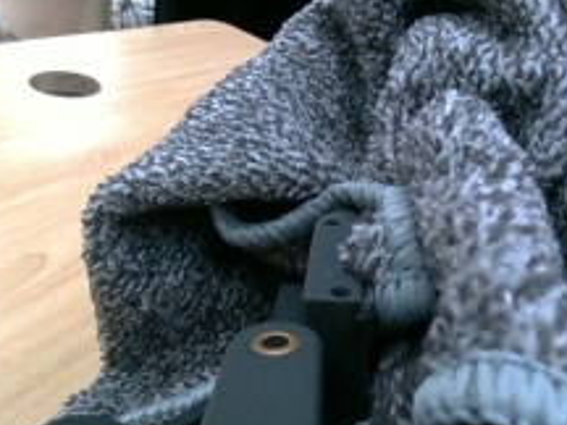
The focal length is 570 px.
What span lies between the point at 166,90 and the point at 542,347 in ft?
1.505

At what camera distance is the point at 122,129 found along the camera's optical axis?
0.418 meters

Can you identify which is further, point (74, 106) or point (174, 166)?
point (74, 106)

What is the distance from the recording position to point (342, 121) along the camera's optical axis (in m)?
0.140

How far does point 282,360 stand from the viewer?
72 mm

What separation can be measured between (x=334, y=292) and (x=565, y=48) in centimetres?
7.2

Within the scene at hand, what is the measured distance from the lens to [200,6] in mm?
1528

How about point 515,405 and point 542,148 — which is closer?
point 515,405

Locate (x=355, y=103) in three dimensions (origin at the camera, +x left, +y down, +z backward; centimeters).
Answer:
(-1.8, -2.7, -14.3)

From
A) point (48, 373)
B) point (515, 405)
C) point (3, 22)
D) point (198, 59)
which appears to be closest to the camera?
point (515, 405)

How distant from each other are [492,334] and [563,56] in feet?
0.236

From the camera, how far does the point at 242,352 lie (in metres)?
0.075

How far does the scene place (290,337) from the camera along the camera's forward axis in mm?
78

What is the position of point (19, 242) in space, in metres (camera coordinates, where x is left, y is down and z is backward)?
(0.129, 0.016, -0.302)

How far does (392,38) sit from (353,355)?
0.277 ft

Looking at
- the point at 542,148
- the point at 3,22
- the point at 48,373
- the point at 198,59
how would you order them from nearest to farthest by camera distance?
the point at 542,148
the point at 48,373
the point at 198,59
the point at 3,22

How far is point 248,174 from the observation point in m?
0.123

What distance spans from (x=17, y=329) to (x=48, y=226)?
74mm

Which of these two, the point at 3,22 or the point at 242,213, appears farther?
the point at 3,22

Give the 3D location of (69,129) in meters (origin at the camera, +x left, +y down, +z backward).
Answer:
(0.140, -0.054, -0.405)

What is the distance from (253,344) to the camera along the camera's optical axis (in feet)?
0.251

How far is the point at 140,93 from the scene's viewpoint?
1.558ft
